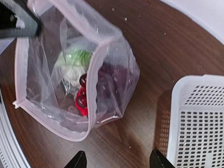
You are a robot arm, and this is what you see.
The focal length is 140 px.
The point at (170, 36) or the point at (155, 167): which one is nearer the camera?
The point at (155, 167).
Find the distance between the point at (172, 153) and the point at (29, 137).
38 cm.
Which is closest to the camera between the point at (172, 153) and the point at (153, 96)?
The point at (172, 153).
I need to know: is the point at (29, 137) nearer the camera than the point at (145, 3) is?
Yep.
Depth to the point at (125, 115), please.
31 cm.
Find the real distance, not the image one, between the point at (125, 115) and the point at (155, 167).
24 cm.
